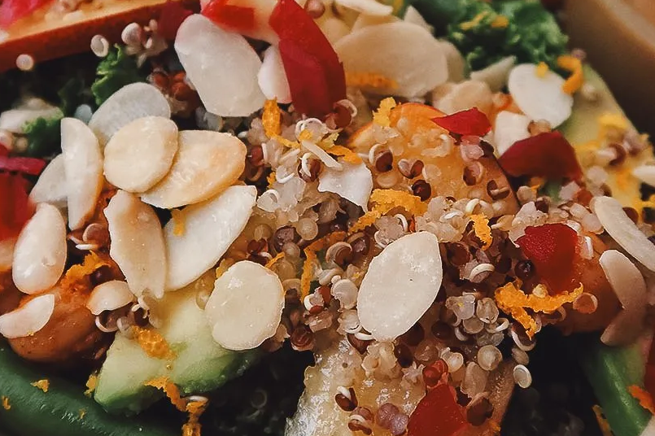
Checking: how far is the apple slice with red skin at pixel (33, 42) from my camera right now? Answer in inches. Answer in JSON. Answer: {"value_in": 9.1}
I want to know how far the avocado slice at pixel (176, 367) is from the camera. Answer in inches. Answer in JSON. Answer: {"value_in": 7.7}
